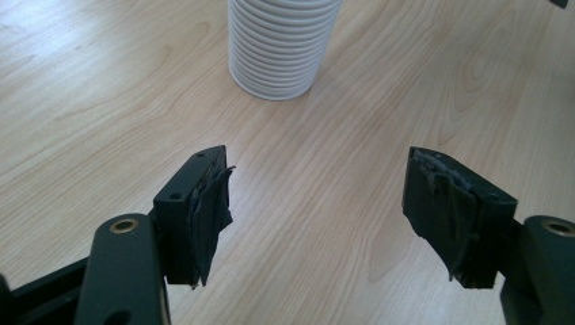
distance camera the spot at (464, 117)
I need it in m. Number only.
0.255
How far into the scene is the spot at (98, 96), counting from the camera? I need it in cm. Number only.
20.6
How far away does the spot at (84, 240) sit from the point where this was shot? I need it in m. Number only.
0.164
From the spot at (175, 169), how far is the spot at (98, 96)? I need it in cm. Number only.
8.1
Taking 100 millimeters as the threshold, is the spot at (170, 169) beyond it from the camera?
yep
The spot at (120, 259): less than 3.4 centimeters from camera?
nope
